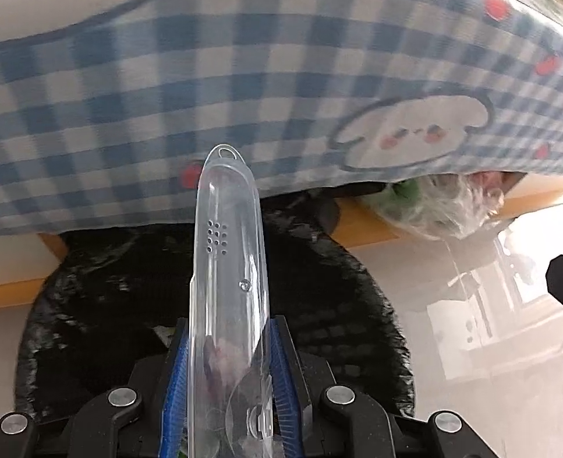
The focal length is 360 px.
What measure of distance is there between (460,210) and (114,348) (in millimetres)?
374

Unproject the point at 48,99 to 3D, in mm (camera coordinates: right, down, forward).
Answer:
(-88, -52, 111)

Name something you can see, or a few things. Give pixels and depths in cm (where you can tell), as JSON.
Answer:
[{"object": "long clear plastic case", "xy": [230, 306]}, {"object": "black-lined trash bin", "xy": [355, 329], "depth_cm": 27.6}]

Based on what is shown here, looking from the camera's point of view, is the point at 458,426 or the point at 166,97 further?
the point at 166,97

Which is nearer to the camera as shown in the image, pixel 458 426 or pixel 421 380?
pixel 458 426

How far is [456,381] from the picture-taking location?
503 mm

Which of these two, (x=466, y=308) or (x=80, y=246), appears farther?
(x=466, y=308)

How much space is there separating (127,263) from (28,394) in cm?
12.3

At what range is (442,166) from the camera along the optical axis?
262mm

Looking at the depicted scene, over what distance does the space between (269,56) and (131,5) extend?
0.191 feet

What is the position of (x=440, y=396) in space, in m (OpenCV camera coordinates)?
(0.261, 0.257, 0.485)

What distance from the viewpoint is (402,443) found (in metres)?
0.066

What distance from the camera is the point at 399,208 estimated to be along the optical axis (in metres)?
0.380

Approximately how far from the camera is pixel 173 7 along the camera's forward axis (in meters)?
0.100

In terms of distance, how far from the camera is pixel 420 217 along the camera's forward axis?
14.61 inches

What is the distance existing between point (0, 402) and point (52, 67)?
506 mm

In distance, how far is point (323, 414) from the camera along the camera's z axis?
2.88 inches

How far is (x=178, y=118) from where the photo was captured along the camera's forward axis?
0.476ft
